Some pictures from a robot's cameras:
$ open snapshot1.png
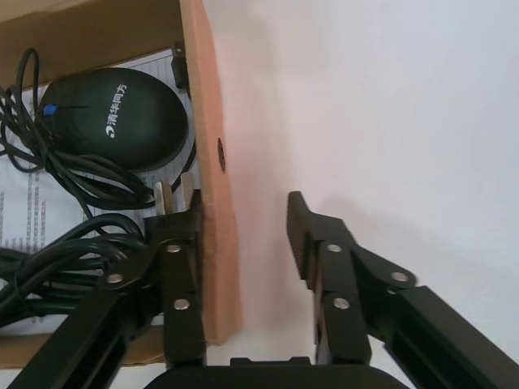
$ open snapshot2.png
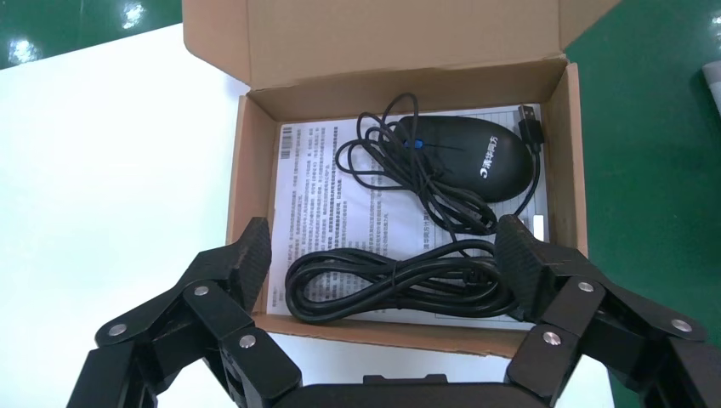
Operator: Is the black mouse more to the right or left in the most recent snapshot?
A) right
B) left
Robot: A) right
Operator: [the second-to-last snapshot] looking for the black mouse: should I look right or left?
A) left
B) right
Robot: A) left
